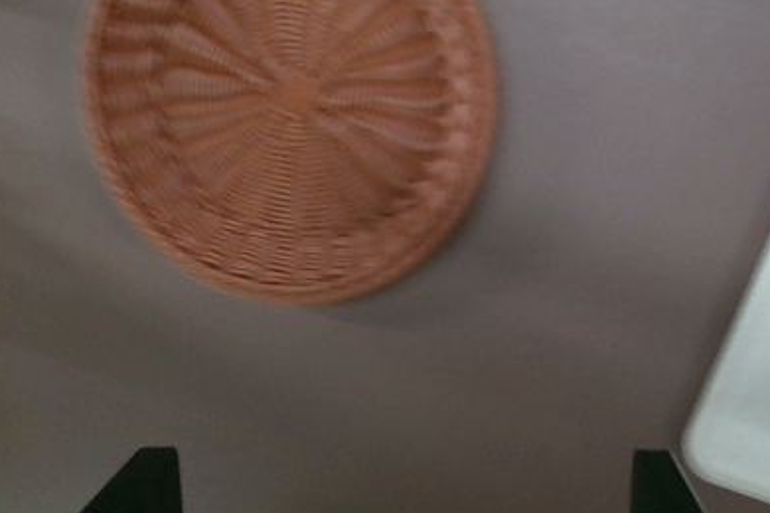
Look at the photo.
1. Q: in the tool frame, how should the end effector translate to align with the basket at column 293, row 83?
[1] left 11.4 cm, down 8.1 cm
[2] right 11.4 cm, down 8.1 cm
[3] left 11.4 cm, up 8.1 cm
[4] right 11.4 cm, up 8.1 cm
[3]
2. What forward advance puts the fingertips level with the basket at column 293, row 83?
[1] 41.4 cm
[2] 83.6 cm
[1]
